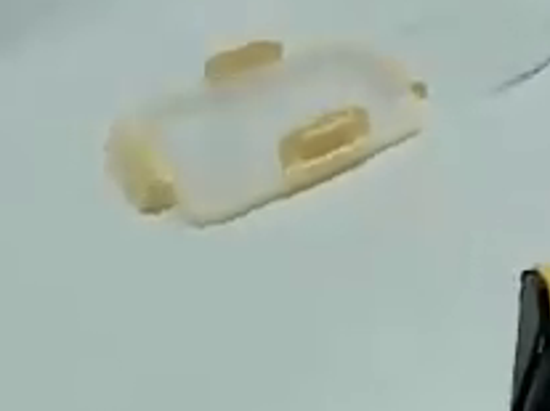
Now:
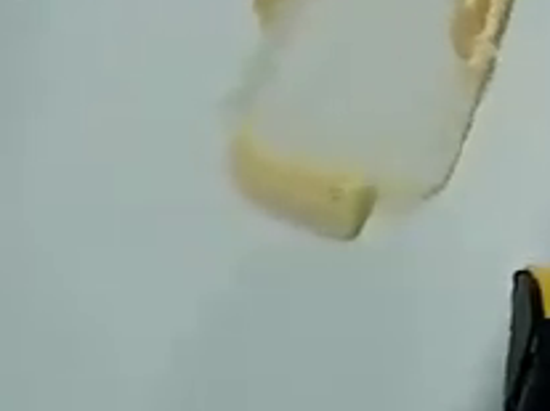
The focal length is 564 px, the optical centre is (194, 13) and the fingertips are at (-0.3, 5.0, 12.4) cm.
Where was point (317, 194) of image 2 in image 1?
[144, 178]
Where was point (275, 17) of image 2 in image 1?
[217, 85]
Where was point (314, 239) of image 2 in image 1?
[123, 202]
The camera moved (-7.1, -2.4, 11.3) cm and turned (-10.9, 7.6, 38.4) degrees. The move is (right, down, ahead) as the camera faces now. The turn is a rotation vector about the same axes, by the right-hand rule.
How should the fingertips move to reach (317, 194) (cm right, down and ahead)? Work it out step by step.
Match in image 1: (144, 178)
Lens distortion: significant, but it mostly cancels in the depth
Without the rotation = (144, 178) rotated by (10.9, -7.6, -38.4) degrees = (153, 94)
Disparity in x = 153 - 317 = -164 px
Pixels from centre = 153 - 194 = -41 px
Depth = (focal length × move right - pixels from centre × move ahead) / disparity = (564 × (-7.1) - (-41) × 11.3) / (-164) = (-4004.4 - (-463.3)) / (-164) = -3541.1 / (-164) = 21.6 cm
Right of the camera ≈ 5.0 cm
Down from the camera ≈ 7.3 cm
From the fingertips = (right, down, depth) - fingertips = (5.0, 7.3, 21.6) - (-0.3, 5.0, 12.4) = (5.3, 2.3, 9.2) cm
Between the fingers? no
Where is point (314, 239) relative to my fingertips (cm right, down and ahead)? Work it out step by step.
Match in image 1: (123, 202)
Lens distortion: significant, but it mostly cancels in the depth
Without the rotation = (123, 202) rotated by (10.9, -7.6, -38.4) degrees = (151, 124)
Disparity in x = 151 - 314 = -163 px
Pixels from centre = 151 - 194 = -43 px
Depth = (focal length × move right - pixels from centre × move ahead) / disparity = (564 × (-7.1) - (-43) × 11.3) / (-163) = (-4004.4 - (-485.9)) / (-163) = -3518.5 / (-163) = 21.6 cm
Right of the camera ≈ 4.9 cm
Down from the camera ≈ 9.3 cm
From the fingertips = (right, down, depth) - fingertips = (4.9, 9.3, 21.6) - (-0.3, 5.0, 12.4) = (5.2, 4.3, 9.2) cm
Between the fingers? no
